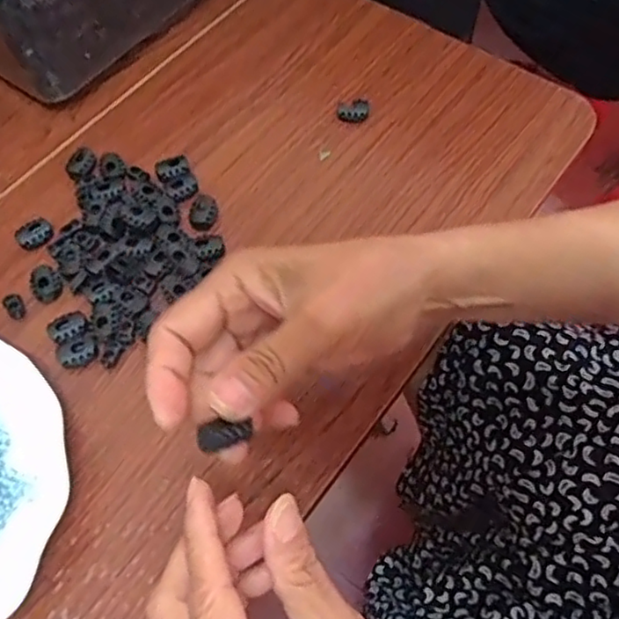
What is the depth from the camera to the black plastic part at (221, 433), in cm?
25.1
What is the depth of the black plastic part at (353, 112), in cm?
46.6
